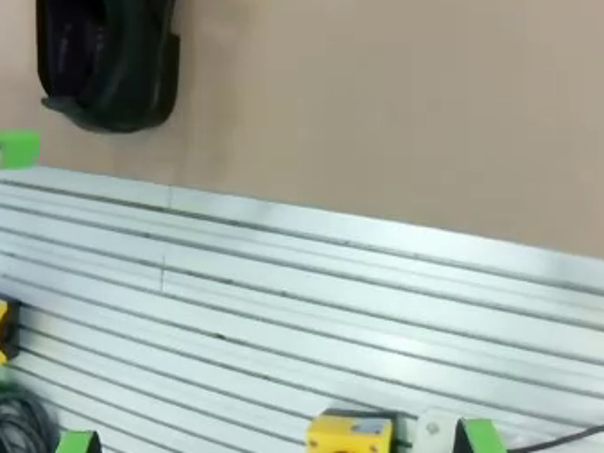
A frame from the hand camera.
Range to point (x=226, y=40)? 467mm
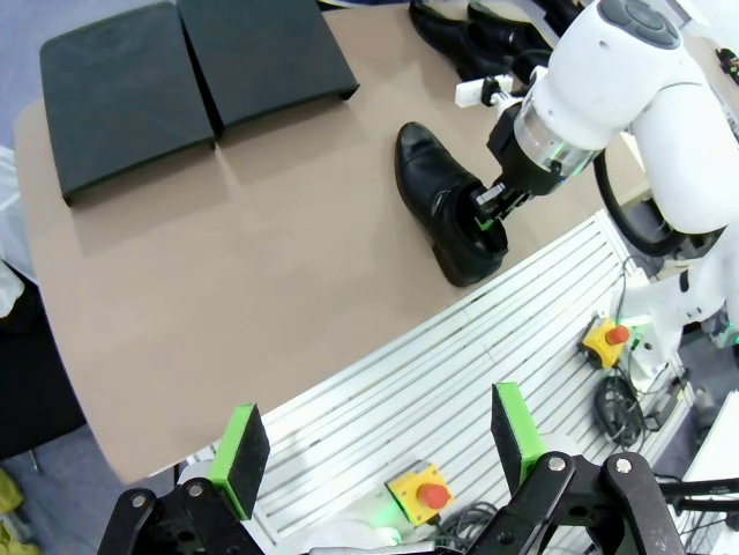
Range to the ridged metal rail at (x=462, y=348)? 728mm
